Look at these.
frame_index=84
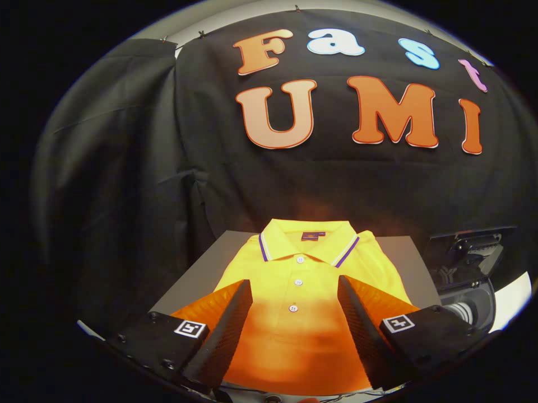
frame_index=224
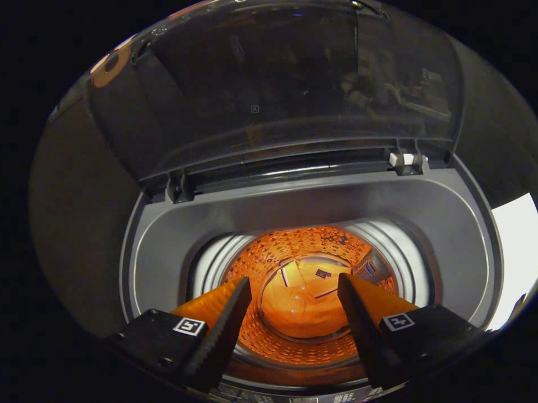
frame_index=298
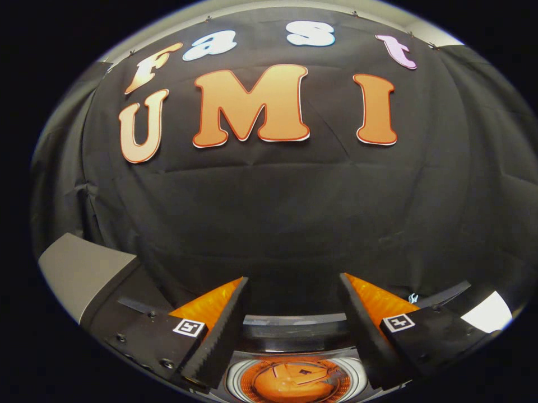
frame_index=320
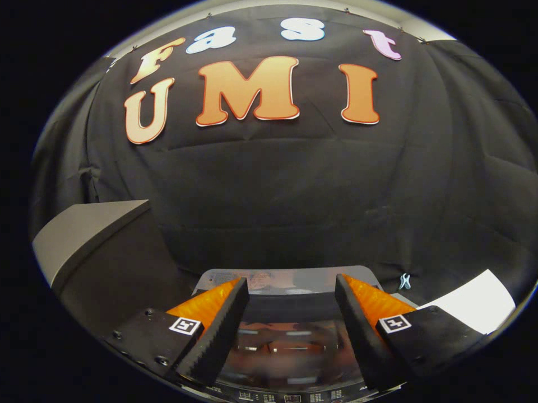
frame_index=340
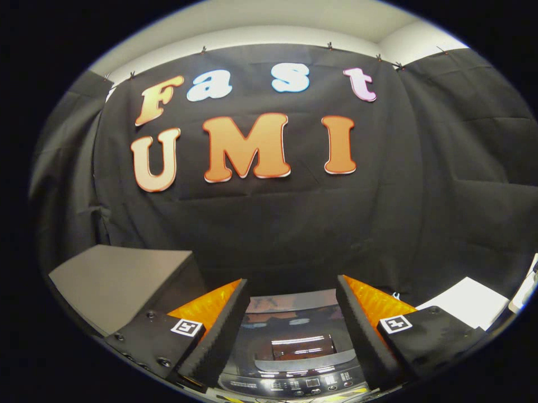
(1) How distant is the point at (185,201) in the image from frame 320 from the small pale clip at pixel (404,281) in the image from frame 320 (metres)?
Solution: Looks like 1.484 m.
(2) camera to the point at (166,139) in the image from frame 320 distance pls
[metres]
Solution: Approximately 0.619 m.
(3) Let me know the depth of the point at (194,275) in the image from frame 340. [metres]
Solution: Approximately 0.371 m.
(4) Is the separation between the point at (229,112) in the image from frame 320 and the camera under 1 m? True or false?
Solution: True.
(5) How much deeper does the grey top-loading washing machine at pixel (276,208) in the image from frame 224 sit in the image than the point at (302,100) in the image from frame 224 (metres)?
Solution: Something like 0.048 m.
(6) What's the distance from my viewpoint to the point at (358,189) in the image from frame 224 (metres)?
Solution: Estimated at 0.145 m.
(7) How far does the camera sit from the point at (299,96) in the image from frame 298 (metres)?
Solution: Somewhere near 0.476 m.
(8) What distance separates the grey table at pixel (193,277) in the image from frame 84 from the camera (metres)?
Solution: The grey table at pixel (193,277) in the image from frame 84 sits about 0.301 m away.
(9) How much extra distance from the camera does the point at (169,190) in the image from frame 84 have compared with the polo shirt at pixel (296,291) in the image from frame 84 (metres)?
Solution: It's 0.515 m farther away.
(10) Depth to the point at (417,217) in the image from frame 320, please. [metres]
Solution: Looks like 0.681 m.
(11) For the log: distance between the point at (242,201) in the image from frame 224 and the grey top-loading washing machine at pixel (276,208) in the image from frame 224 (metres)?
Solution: I get 0.032 m.
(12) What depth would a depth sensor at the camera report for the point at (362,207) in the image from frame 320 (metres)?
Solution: It's about 0.696 m away.
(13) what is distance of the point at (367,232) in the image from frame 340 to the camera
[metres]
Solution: Close to 0.838 m.
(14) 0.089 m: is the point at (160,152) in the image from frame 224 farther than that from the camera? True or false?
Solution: True.
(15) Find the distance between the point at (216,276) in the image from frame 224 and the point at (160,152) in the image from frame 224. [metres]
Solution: I get 0.172 m.
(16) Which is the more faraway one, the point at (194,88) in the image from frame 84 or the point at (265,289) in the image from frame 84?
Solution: The farther one is the point at (194,88) in the image from frame 84.
